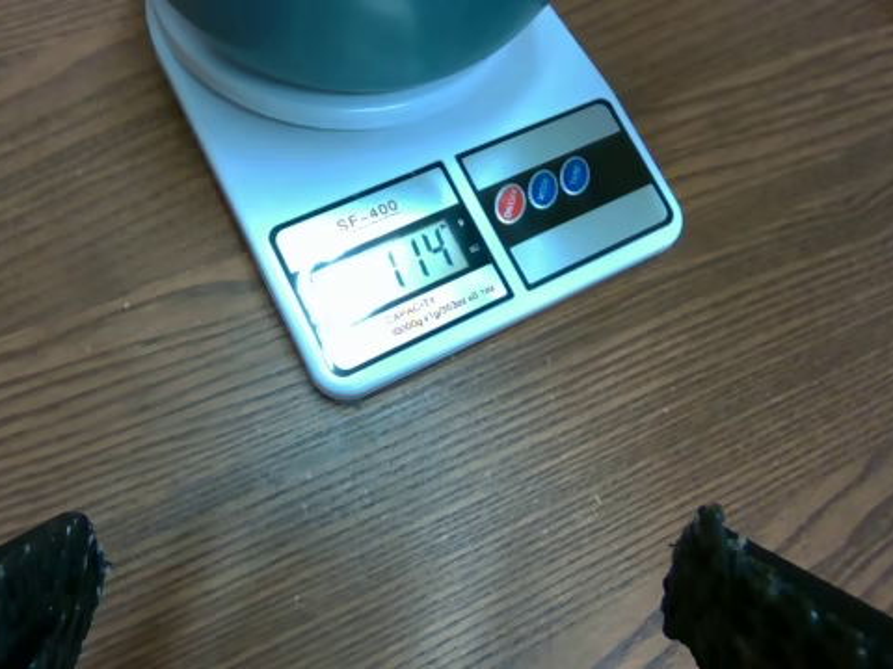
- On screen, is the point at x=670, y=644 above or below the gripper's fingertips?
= Below.
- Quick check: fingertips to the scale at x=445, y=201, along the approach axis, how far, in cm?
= 14.2
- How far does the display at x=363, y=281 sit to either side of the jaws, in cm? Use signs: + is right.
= -1.1
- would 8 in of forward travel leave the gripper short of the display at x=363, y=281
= No.
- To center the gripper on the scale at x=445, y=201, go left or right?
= right
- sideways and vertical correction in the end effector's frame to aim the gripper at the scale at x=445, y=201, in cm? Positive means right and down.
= (1.8, -2.1)
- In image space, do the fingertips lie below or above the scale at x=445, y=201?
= Below.
